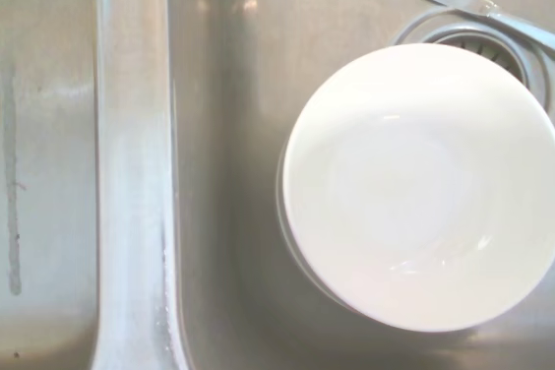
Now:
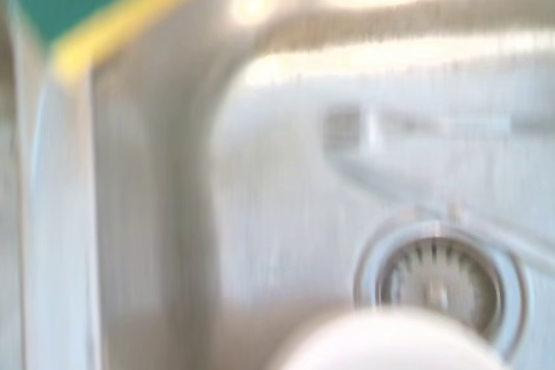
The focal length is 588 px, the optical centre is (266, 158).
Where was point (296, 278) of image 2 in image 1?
[329, 67]
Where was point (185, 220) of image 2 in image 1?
[226, 6]
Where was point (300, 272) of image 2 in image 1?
[333, 61]
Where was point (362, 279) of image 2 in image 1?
hidden
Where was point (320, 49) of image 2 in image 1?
out of view
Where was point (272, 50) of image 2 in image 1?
out of view
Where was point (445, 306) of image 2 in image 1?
hidden
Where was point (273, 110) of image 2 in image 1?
out of view
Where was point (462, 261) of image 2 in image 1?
[489, 58]
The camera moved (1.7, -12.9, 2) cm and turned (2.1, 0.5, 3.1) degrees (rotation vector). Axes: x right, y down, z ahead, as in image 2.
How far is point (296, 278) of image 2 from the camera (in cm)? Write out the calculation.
Same point in image 1: (329, 67)
Lens distortion: small
With the camera's turn undone = (329, 67) rotated by (-2.1, -0.5, -3.1) degrees = (319, 86)
Parallax in y = 86 − 278 = -192 px
Pixels from centre = 86 − 158 = -72 px
Depth = (focal length × move down − pixels from centre × move ahead) ÷ parallax = (588 × (-12.9) − (-72) × 2) ÷ (-192) = (-7585.2 − (-144)) ÷ (-192) = -7441.2 ÷ (-192) = 38.8 cm
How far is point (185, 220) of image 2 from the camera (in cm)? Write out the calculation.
Same point in image 1: (226, 6)
Lens distortion: small
With the camera's turn undone = (226, 6) rotated by (-2.1, -0.5, -3.1) degrees = (214, 31)
Parallax in y = 31 − 220 = -189 px
Pixels from centre = 31 − 158 = -127 px
Depth = (focal length × move down − pixels from centre × move ahead) ÷ parallax = (588 × (-12.9) − (-127) × 2) ÷ (-189) = (-7585.2 − (-254)) ÷ (-189) = -7331.2 ÷ (-189) = 38.8 cm
